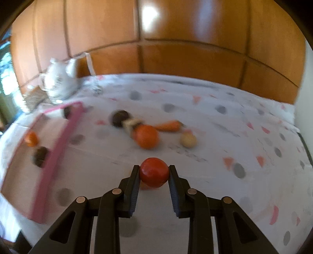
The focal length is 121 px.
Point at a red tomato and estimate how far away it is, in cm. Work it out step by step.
Location: (153, 173)
Endpoints: (139, 173), (169, 173)
Size in pixels = 169 - 139 = 30 px
Real size ≈ 2.7 cm
Distance = focal length * real size / size in pixels = 121 * 2.7 / 30 = 10.9 cm
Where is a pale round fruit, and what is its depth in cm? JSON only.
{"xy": [187, 139], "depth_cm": 18.8}
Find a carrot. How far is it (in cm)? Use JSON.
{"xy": [168, 125], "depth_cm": 21.8}
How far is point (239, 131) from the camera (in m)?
0.219
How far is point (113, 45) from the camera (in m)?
0.346
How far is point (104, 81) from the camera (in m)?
0.415
